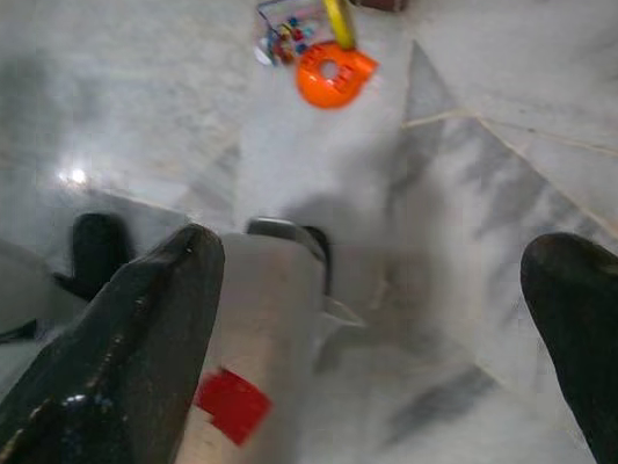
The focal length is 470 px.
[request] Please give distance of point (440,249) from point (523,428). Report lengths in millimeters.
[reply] 256 mm
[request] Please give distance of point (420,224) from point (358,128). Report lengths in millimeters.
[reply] 149 mm
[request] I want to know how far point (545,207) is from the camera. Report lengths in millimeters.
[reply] 586 mm
